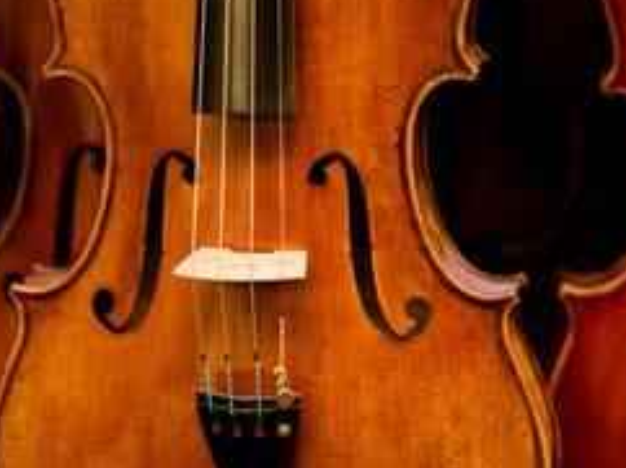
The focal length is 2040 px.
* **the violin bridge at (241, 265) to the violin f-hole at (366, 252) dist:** 1.8 inches
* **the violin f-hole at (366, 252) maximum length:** 2.8 inches
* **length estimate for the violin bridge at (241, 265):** 1.9 inches
